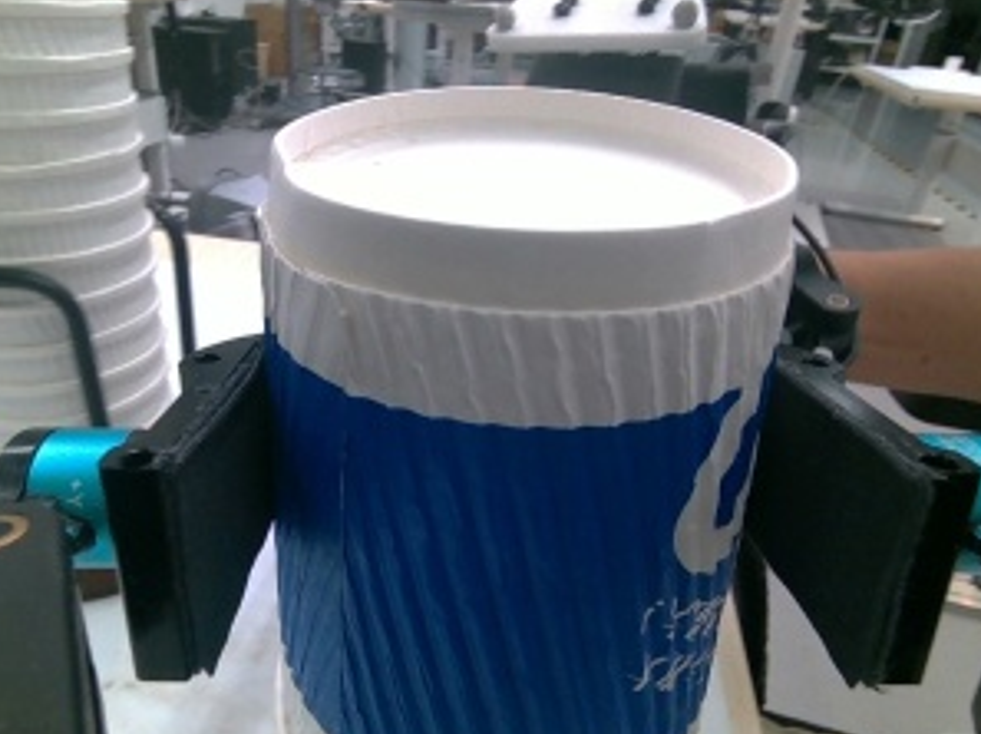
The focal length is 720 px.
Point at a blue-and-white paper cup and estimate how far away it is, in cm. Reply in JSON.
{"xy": [530, 461], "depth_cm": 6.8}
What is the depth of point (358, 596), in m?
0.079
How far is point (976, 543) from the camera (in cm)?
7.5
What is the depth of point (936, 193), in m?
3.219
